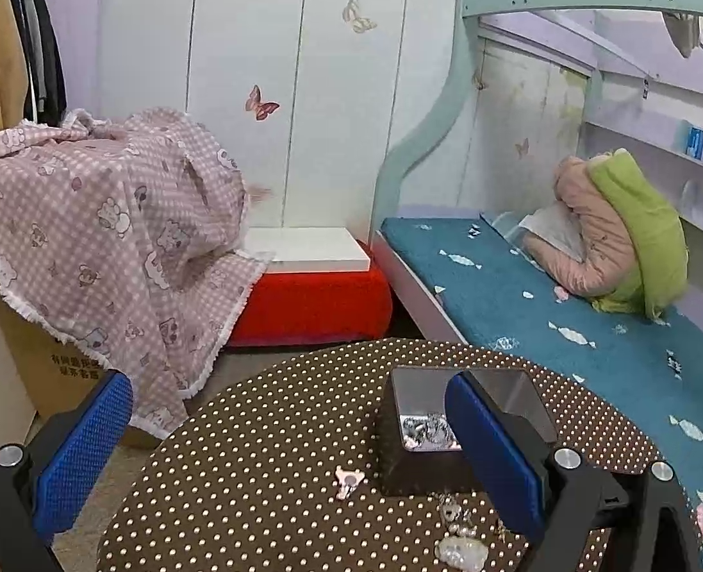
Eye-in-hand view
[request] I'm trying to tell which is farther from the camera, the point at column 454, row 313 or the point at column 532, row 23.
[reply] point at column 532, row 23
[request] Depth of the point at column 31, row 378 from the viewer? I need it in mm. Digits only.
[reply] 808
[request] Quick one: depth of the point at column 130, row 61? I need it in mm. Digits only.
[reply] 1059
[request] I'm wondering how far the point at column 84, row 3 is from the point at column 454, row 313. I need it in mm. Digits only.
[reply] 1591
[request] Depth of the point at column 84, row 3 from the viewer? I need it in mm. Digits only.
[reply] 838
